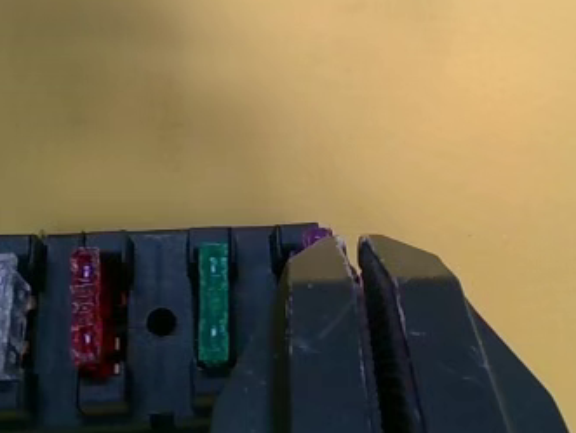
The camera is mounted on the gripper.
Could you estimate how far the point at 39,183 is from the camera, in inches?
about 5.9 inches

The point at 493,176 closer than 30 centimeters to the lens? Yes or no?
yes

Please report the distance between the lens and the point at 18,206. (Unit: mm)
about 146 millimeters

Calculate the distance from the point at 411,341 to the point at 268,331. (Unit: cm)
about 1.6 centimeters

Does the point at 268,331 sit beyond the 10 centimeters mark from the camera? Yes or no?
no

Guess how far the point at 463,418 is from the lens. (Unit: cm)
about 6.3 centimeters

